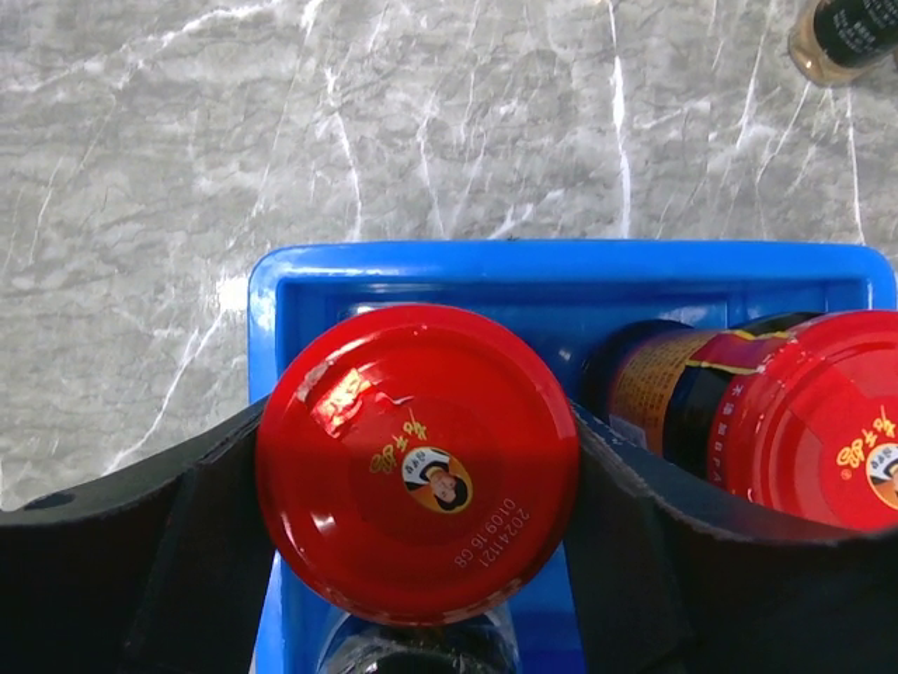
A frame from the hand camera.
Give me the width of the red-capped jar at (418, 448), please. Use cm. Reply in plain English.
Just about 6.4 cm.

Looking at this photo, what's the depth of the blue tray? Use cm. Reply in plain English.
16.8 cm from the camera.

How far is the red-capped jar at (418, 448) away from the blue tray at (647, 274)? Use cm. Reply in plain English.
About 9.9 cm, straight-line.

